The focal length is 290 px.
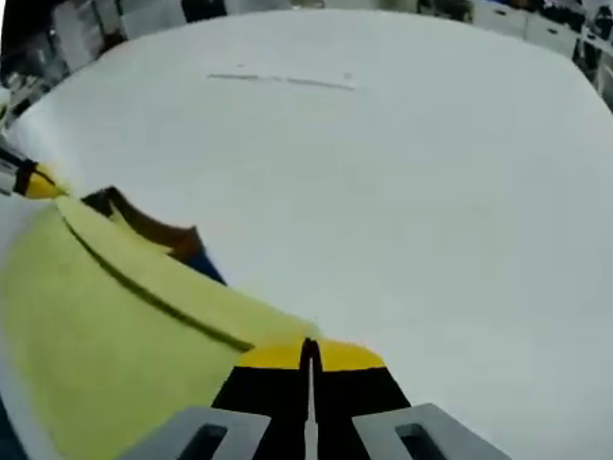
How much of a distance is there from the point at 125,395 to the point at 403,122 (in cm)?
33.3

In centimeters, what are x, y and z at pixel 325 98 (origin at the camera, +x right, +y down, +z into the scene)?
(2.3, -15.9, 32.1)

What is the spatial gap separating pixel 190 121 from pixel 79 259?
0.736 feet

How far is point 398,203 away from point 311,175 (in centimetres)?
7.5

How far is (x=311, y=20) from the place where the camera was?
63.9cm

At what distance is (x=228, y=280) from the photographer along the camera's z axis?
18.3 cm

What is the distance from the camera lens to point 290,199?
0.221 meters

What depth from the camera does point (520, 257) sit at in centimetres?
16.0

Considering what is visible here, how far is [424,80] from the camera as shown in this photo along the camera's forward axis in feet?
1.087

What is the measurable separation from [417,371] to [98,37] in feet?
22.675

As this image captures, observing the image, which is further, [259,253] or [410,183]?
[410,183]

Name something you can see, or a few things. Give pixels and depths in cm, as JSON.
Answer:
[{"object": "garment", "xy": [114, 334], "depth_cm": 15.6}, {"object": "tabletop", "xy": [452, 186], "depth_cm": 20.9}]

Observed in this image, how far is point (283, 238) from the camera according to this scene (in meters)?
0.199

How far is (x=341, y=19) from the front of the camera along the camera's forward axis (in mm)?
619

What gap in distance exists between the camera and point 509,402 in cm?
10.7

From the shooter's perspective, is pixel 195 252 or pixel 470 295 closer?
pixel 470 295

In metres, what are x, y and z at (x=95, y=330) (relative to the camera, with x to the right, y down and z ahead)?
(-0.153, 0.076, 0.158)
